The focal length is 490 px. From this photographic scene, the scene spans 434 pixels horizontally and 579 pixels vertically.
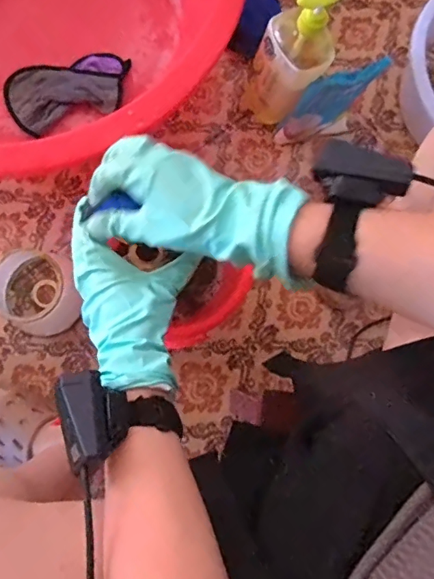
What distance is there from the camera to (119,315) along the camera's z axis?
1.407 feet

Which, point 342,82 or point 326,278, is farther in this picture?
point 342,82

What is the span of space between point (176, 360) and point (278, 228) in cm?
43.8

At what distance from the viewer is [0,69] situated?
2.539 ft

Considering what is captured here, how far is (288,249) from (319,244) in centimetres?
2.2

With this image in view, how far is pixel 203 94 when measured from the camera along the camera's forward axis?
83.1 cm

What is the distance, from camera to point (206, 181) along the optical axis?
0.39m

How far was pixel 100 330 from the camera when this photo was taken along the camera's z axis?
1.429ft

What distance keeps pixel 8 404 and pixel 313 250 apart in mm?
511

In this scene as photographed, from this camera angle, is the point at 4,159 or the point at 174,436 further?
the point at 4,159

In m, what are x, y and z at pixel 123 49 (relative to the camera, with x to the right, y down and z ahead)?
(-0.159, -0.410, 0.791)

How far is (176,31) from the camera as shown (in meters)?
0.80

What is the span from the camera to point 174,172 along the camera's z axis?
0.38 meters

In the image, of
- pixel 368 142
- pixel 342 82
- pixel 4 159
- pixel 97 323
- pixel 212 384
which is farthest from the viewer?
pixel 368 142

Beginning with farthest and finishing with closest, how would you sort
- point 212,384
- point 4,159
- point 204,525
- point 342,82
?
point 212,384
point 342,82
point 4,159
point 204,525

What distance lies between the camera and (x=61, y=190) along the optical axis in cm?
76.0

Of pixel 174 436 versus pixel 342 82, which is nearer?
pixel 174 436

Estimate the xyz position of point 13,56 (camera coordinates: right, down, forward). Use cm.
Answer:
(-35.0, -40.0, 77.9)

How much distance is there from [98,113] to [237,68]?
263 millimetres

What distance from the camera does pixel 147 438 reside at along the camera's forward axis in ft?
1.20

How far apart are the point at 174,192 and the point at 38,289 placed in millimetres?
441

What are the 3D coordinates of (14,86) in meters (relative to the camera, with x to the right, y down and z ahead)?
(-0.340, -0.340, 0.766)

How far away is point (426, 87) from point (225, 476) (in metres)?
0.62
